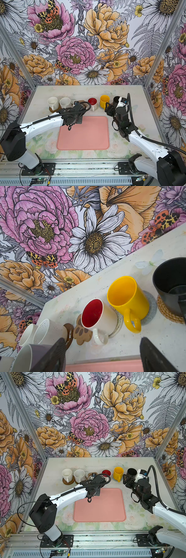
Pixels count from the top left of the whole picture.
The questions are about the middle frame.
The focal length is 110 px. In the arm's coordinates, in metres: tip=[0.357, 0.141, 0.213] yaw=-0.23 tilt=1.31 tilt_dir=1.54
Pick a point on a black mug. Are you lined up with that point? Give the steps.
Black mug: pixel (180, 274)
Spot straight below the gripper: (162, 371)
Offset right in the image ~ 0.109 m
Offset up in the image ~ 0.146 m
Image right, in the arm's axes = (cos(yaw), sin(yaw)) = (cos(-0.23), sin(-0.23)) = (0.974, -0.228)
Image up, in the arm's axes = (-sin(yaw), cos(yaw)) = (0.228, 0.974)
Move = offset right * image right + offset up * image up = 0.109 * (0.974, -0.228) + 0.146 * (0.228, 0.974) = (0.139, 0.117) m
New position = tip + move = (0.357, 0.141) + (0.139, 0.117) = (0.496, 0.258) m
Distance to move = sqrt(0.139**2 + 0.117**2) = 0.182 m
Lined up (within 0.02 m)? 0.182 >= 0.02, so no
